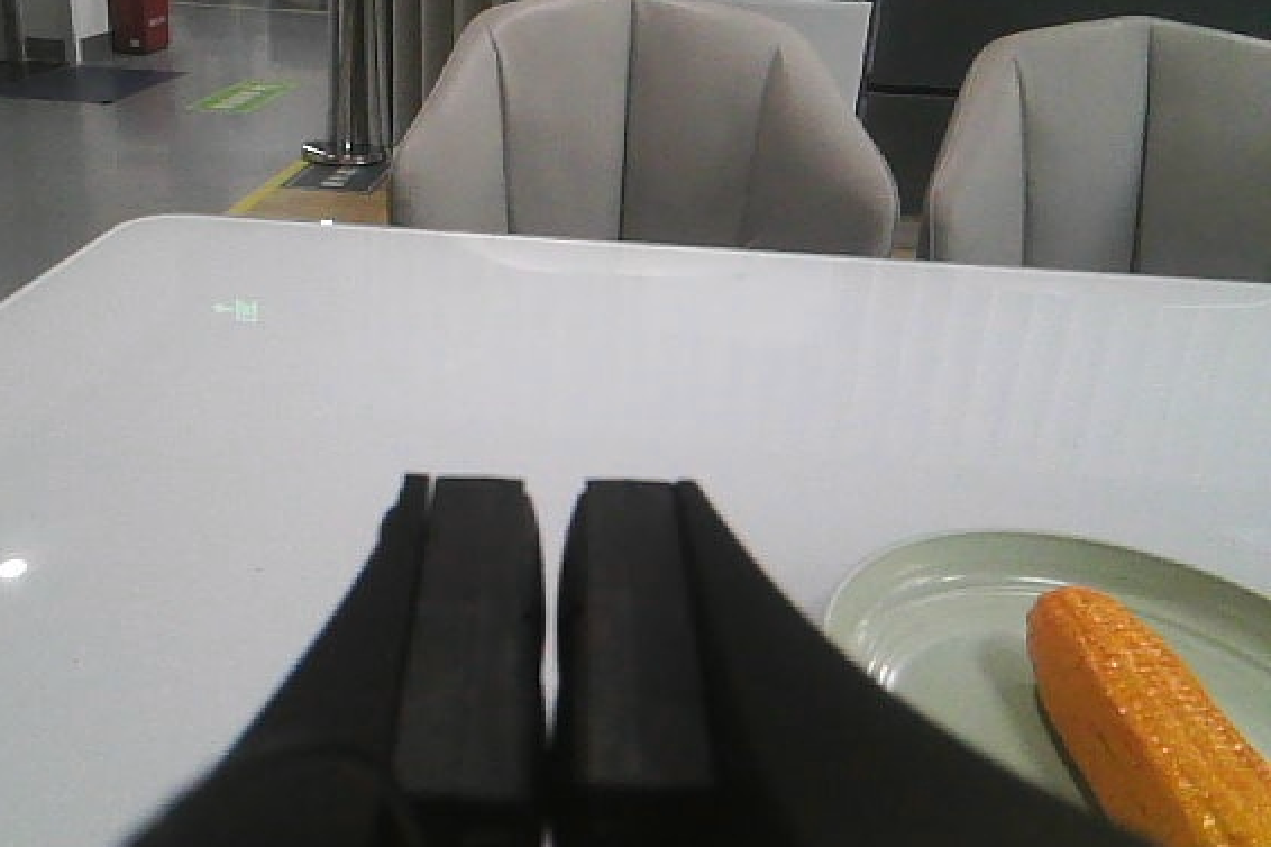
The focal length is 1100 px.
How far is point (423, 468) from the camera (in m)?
0.530
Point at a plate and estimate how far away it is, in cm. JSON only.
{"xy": [928, 616], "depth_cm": 41.4}
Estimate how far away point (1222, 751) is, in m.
0.311
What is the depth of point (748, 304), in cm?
76.0
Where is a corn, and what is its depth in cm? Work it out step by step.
Location: (1168, 764)
Opposite edges: (1095, 792), (1208, 697)
Span in pixels = √((1208 - 1095)² + (792 - 697)²) = 148 px
Real span ≈ 4.4 cm
Distance = focal length · real span / span in pixels = 1100 · 4.4 / 148 = 32.7 cm
